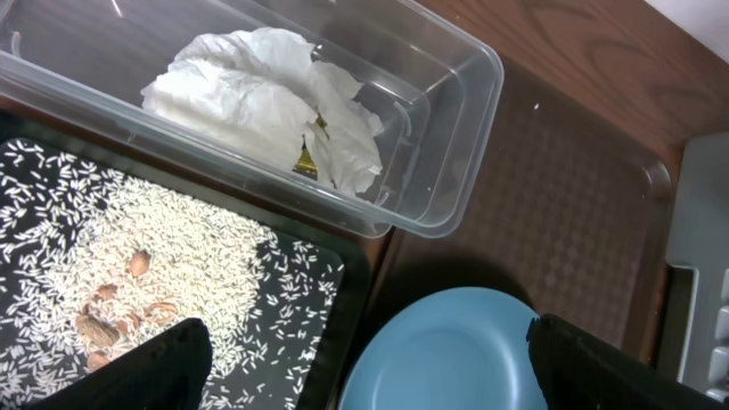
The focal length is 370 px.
> The tissue at pixel <244, 89>, left or right of the fingertips, and how much (millimetres)?
For the tissue at pixel <244, 89>: 73 millimetres to the left.
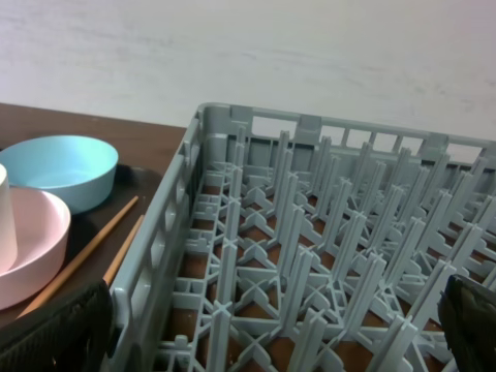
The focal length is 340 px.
> The black tray at pixel <135, 180>, left or right of the fingertips, and how much (millimetres)?
For the black tray at pixel <135, 180>: 173 millimetres to the left.
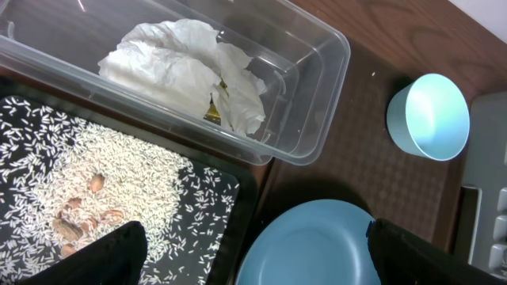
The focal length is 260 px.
> The light-blue bowl at pixel <428, 117>, left or right of the fingertips, and how much (millimetres)?
For the light-blue bowl at pixel <428, 117>: 266 millimetres to the right.
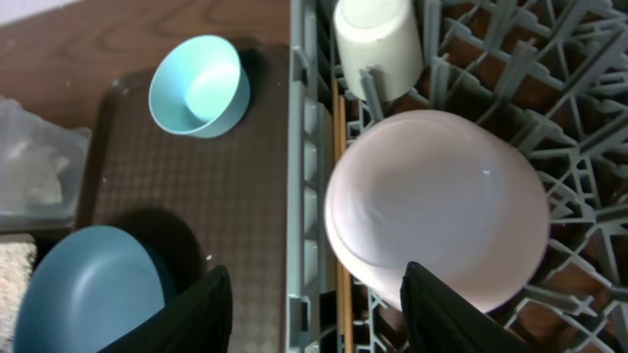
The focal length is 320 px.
> The light-blue bowl at pixel <199, 93>, left or right of the fingertips, and how much (millimetres)?
For the light-blue bowl at pixel <199, 93>: 143 millimetres to the left.
